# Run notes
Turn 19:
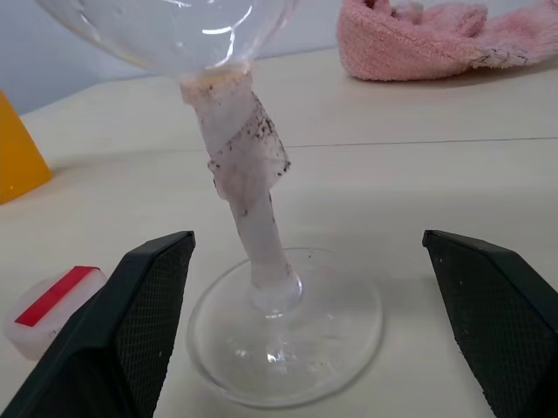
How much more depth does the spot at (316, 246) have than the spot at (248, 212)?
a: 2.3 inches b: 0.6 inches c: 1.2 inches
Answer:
a: 2.3 inches
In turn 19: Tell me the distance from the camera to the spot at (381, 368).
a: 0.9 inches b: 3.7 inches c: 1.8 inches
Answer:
b: 3.7 inches
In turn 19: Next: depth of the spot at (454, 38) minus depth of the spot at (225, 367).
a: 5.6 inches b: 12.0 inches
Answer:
a: 5.6 inches
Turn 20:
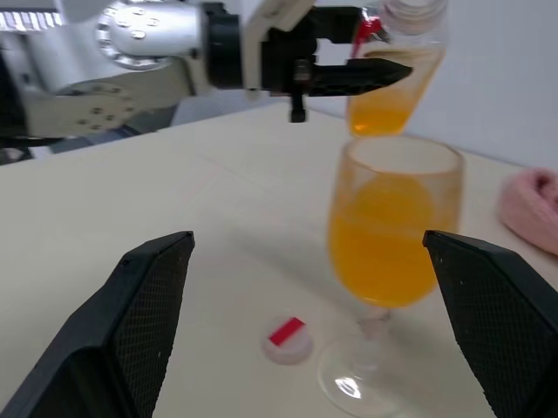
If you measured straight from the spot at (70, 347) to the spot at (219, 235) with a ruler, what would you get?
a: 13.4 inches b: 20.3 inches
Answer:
a: 13.4 inches
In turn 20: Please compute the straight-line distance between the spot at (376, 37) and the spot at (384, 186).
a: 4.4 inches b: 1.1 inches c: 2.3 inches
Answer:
a: 4.4 inches
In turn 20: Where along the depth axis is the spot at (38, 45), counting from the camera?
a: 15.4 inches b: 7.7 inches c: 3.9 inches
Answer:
b: 7.7 inches
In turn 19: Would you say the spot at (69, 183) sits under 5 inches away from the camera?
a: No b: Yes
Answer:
a: No
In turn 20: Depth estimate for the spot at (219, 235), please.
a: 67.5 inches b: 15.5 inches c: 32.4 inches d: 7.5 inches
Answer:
b: 15.5 inches
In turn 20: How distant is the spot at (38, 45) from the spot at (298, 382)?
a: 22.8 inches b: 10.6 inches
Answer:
b: 10.6 inches
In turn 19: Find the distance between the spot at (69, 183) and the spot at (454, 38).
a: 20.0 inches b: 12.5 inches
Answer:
b: 12.5 inches
